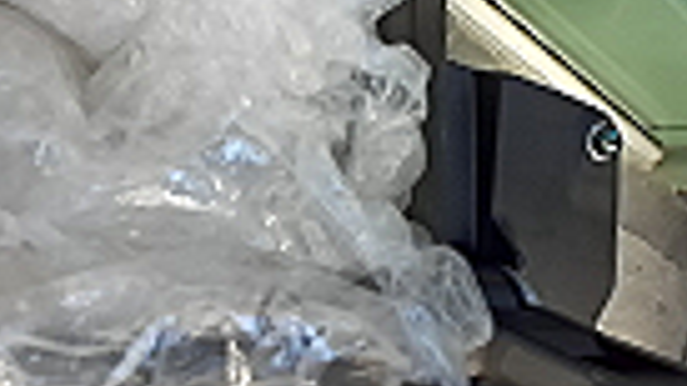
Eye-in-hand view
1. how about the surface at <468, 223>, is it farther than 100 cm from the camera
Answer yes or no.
No
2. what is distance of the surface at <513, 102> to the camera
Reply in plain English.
About 58.1 cm.
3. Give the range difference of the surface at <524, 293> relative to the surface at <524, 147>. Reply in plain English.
Approximately -13.4 cm.
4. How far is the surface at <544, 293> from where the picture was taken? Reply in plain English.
Roughly 56.8 cm.
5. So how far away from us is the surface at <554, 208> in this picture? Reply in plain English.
About 58.3 cm from the camera.
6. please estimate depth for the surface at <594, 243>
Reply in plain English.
About 60.1 cm from the camera.
